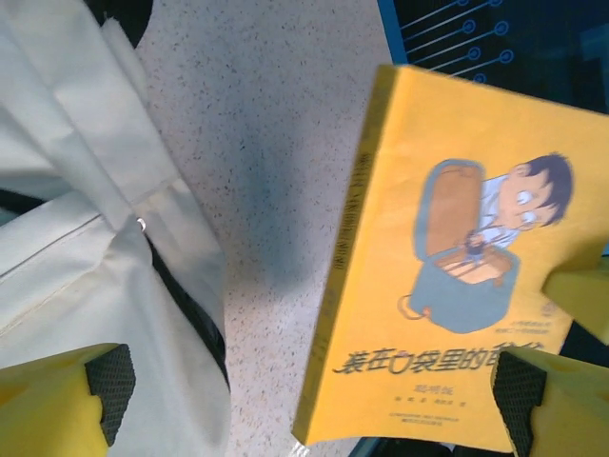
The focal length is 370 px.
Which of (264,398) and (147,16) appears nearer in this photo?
(147,16)

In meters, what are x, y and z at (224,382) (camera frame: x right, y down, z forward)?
(-0.056, 0.107, 0.257)

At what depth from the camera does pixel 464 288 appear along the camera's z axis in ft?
0.661

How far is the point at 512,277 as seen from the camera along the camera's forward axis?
0.204 metres

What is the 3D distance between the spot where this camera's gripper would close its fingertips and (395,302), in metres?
0.113

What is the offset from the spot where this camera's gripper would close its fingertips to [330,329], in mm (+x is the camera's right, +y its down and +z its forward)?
(12, 19, 102)

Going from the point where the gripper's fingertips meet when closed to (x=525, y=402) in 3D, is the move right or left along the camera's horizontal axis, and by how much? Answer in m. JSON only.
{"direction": "right", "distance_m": 0.047}

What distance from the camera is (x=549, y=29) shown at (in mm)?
462

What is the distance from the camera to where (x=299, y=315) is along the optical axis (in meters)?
0.374

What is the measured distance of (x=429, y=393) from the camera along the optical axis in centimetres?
22.3

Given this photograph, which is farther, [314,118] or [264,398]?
[314,118]

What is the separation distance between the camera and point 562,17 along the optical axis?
45.0cm

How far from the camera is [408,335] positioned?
205mm

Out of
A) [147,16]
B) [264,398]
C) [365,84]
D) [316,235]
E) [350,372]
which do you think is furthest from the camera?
[365,84]

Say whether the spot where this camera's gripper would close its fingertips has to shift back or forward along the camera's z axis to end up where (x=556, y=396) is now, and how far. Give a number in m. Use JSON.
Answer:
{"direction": "back", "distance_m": 0.023}

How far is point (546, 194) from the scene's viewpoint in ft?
0.623

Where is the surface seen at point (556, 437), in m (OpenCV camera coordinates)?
(0.048, 0.040, 0.071)

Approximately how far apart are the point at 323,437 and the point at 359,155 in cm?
16.3

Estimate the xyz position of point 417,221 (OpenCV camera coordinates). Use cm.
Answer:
(5.6, -0.3, 18.3)

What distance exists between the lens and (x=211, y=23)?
320 mm

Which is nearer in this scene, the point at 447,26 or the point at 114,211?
the point at 114,211

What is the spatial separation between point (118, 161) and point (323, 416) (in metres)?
0.202

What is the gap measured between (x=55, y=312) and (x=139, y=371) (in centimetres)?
5.7

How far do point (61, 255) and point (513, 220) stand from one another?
233 mm

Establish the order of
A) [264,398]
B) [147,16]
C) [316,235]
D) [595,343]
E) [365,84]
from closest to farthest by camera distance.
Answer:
[147,16] < [264,398] < [316,235] < [365,84] < [595,343]

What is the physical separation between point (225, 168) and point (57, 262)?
16.4 cm

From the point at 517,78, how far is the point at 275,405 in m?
0.514
